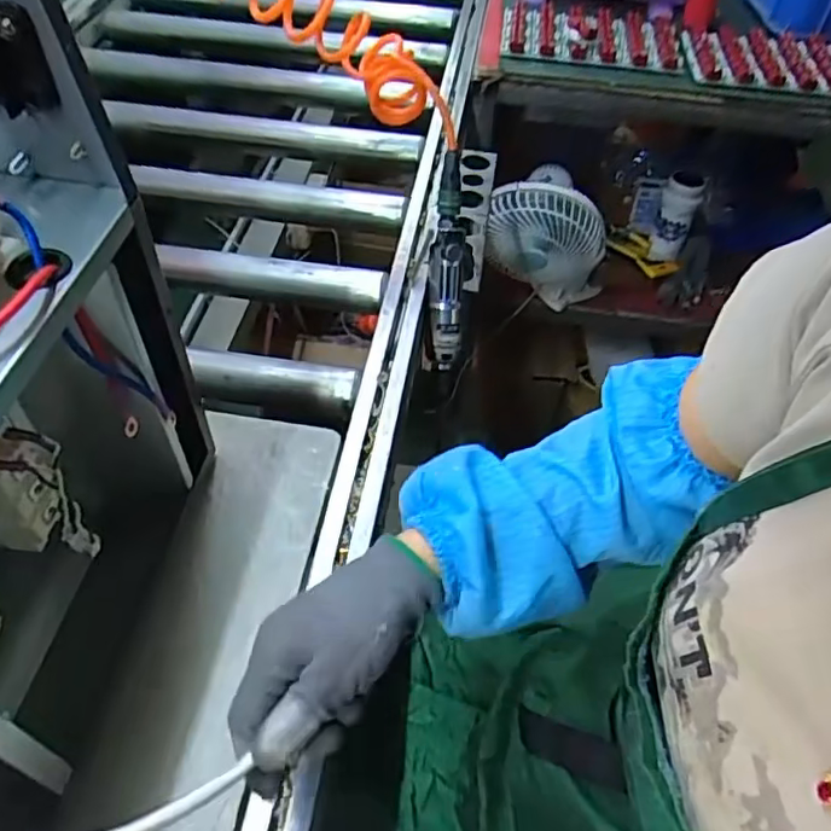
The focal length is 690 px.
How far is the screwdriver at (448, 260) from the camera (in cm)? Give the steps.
Opposite edges: (452, 150), (450, 367)
Physical size parallel to the image plane ≈ 23.1 cm
Apparent size = sqrt((452 - 450)^2 + (367 - 150)^2) = 217 px
Distance = focal length * physical size / apparent size = 690 * 23.1 / 217 = 73.5 cm
